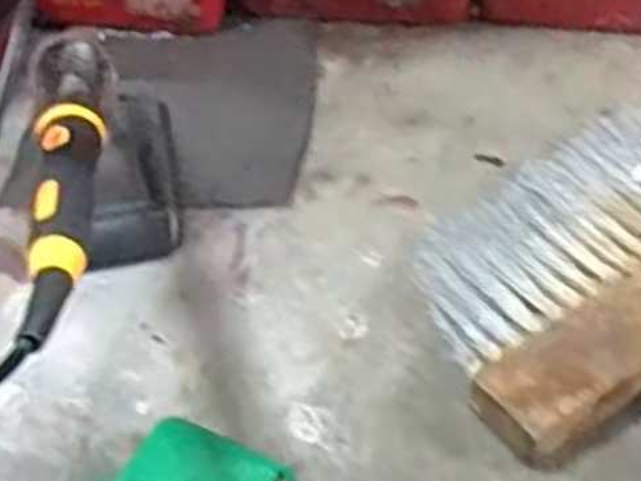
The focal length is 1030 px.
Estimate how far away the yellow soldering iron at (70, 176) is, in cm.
37.3
